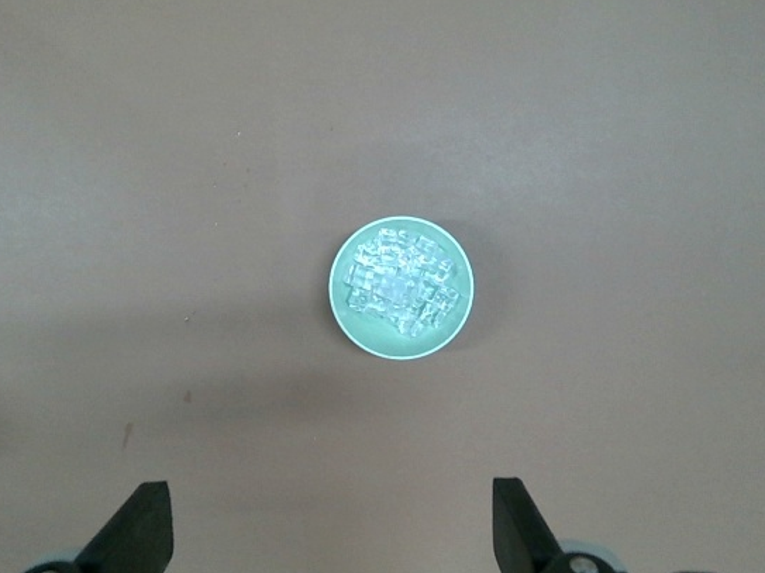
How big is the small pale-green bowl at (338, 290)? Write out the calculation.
Actual size ≈ 13.8 cm
Opposite edges: (328, 288), (474, 288)
Apparent size = 474 - 328 = 146 px
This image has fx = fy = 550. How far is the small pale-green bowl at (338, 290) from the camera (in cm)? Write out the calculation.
Depth = focal length × actual size / apparent size = 550 × 13.8 / 146 = 52.0 cm
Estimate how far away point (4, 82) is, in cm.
55.7
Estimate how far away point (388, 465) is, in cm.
58.5
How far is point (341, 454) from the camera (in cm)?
58.7
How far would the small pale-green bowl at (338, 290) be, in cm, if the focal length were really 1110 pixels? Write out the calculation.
Depth = focal length × actual size / apparent size = 1110 × 13.8 / 146 = 104.9 cm
